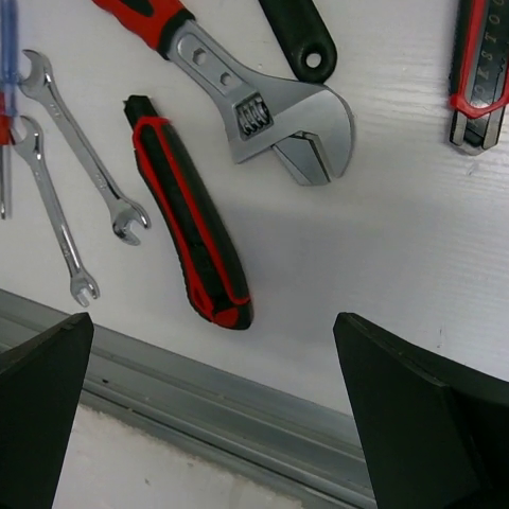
From the wrist camera's view, which side of the red-and-black cutter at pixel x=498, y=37 faces toward the gripper: left or right?
A. right
B. left

B

Splitting the image down the middle and listing items per half, on which half's list, left or right, does the red-and-black cutter not appear?
A. right
B. left

B

